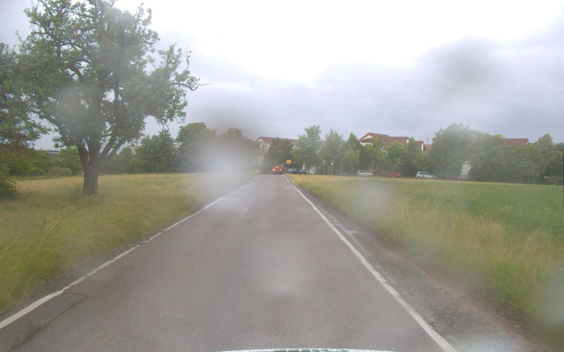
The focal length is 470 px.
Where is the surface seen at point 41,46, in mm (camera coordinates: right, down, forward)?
(-8019, -3953, 15507)

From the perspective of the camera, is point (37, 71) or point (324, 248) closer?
point (324, 248)

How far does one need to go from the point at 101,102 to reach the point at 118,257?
41.0 ft

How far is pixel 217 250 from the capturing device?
8815 millimetres

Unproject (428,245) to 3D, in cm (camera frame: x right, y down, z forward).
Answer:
(254, 124, 850)

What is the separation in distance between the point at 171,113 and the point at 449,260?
14046 millimetres

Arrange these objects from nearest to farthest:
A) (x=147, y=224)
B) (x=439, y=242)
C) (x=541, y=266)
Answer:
(x=541, y=266) < (x=439, y=242) < (x=147, y=224)

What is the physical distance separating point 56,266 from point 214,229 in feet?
15.3

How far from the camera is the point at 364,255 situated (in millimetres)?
8744

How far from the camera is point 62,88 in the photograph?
17209 mm

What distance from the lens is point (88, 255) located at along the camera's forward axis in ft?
28.1

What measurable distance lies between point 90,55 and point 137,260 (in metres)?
12.5

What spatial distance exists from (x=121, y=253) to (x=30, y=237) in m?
2.20

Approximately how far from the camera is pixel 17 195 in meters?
22.5

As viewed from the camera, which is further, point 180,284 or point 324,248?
point 324,248

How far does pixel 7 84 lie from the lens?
56.7ft

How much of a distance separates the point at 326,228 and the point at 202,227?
3.18m

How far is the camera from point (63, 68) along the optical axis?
17.6m

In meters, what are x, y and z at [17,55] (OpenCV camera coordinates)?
(-8.87, -3.70, 15.65)

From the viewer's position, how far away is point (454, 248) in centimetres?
820

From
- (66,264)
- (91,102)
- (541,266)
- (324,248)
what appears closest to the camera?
(541,266)

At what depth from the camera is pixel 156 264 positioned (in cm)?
752

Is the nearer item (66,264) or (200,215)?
(66,264)
